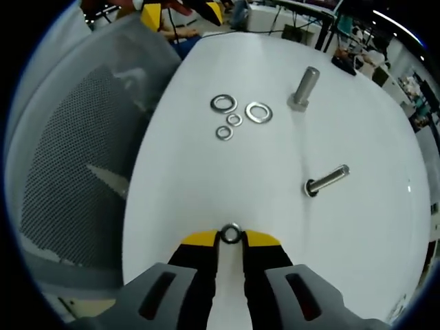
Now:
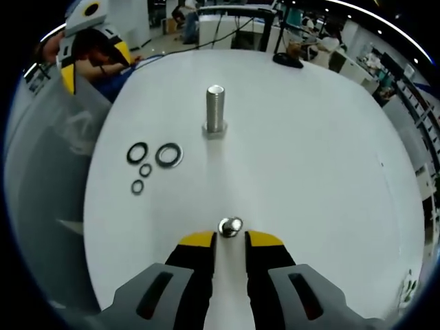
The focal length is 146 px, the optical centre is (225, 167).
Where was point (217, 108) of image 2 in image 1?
[310, 86]
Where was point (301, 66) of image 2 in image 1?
[354, 74]
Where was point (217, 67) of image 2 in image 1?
[287, 54]
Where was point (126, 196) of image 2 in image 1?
[209, 139]
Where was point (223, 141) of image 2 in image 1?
[304, 116]
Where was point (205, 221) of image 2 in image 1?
[291, 175]
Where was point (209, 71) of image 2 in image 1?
[281, 55]
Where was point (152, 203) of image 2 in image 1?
[241, 149]
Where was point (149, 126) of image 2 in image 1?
[234, 84]
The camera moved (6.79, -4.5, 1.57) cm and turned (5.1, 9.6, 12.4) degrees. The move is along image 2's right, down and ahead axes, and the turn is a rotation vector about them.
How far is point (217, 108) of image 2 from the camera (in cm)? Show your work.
Match in image 1: (310, 86)
Lens distortion: too large to triangulate
Estimated depth ≈ 15.0 cm
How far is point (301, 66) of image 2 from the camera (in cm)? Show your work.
Match in image 1: (354, 74)
Lens distortion: too large to triangulate
Estimated depth ≈ 34.1 cm
